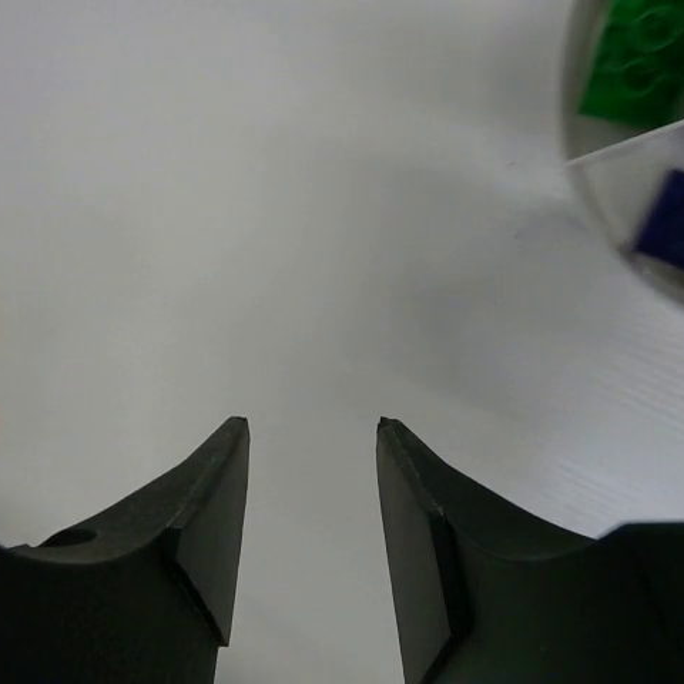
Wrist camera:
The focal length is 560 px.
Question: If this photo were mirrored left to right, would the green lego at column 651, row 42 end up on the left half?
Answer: Yes.

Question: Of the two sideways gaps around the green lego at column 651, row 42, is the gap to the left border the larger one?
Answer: Yes.

